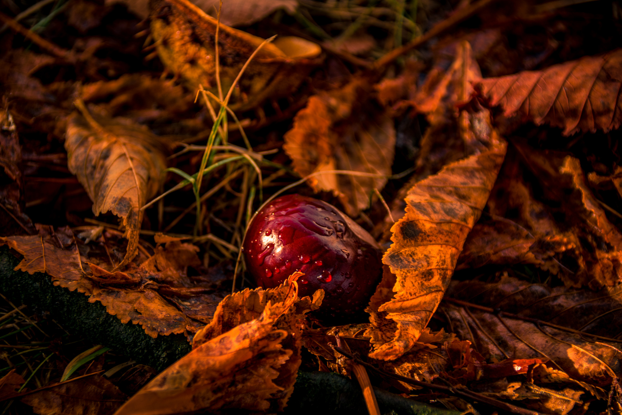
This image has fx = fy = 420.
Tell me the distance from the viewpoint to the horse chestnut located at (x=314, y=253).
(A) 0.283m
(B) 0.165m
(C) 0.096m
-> C
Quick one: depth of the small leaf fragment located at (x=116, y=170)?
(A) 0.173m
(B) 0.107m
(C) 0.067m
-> B
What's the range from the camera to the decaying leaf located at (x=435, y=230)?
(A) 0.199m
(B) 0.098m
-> B
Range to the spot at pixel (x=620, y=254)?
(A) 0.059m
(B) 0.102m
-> B
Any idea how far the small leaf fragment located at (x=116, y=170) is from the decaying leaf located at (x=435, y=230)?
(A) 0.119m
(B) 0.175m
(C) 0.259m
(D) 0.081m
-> D
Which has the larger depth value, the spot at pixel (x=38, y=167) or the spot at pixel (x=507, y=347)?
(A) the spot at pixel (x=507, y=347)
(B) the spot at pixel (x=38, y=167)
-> B
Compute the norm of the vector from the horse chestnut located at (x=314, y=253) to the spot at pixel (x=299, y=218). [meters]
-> 0.009m.
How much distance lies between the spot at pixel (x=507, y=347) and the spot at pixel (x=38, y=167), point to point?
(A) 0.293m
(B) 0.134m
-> B
